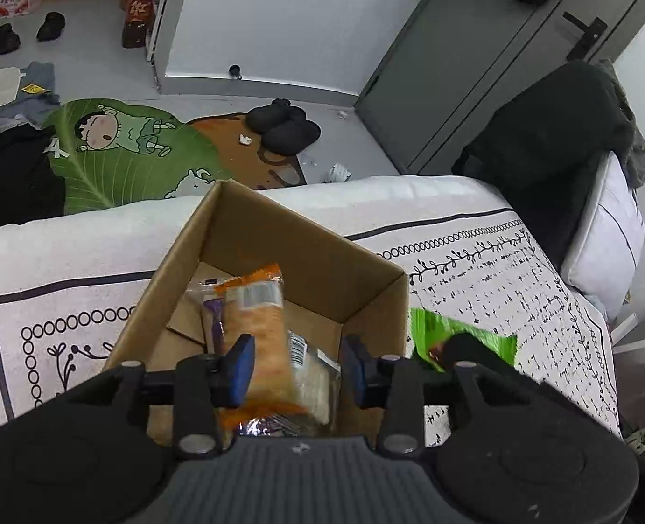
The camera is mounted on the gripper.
Prompt: which is nearer, the surface at (118, 239) or the surface at (315, 14)
Response: The surface at (118, 239), I think.

Prompt: Which one is farther, camera-wise: the surface at (571, 199) or the surface at (34, 314)?
Response: The surface at (571, 199) is further away.

Prompt: Guess how far the surface at (235, 5) is from the lens.
Response: Looks like 87.7 centimeters.

